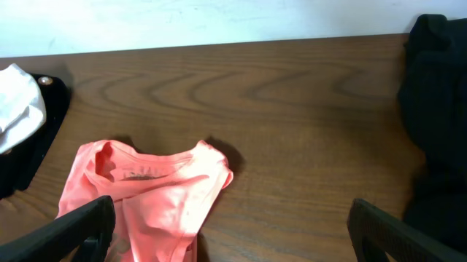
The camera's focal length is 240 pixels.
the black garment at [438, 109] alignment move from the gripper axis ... right: 240 mm, then down: 21 mm
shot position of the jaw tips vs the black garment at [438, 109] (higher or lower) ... lower
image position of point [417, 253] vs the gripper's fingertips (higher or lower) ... lower
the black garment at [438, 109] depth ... 273 mm
